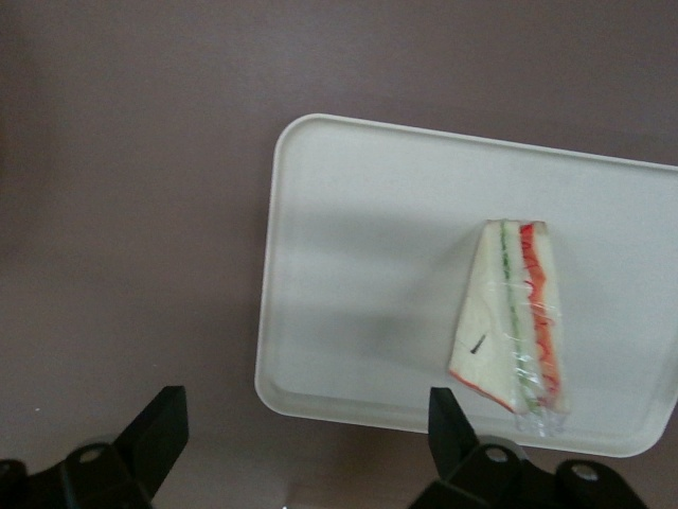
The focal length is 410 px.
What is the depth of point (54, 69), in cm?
31.3
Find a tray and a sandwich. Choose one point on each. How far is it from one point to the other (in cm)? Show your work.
Tray: at (360, 266), depth ≈ 34.9 cm
Sandwich: at (514, 319), depth ≈ 28.7 cm
Gap across the image ≈ 11.1 cm
Depth gap = 34.9 - 28.7 = 6.2 cm
Straight-line distance = sqrt(gap across the image^2 + depth gap^2) = sqrt(11.1^2 + 6.2^2) = 12.7 cm
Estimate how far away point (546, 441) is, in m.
0.39
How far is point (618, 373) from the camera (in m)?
0.37
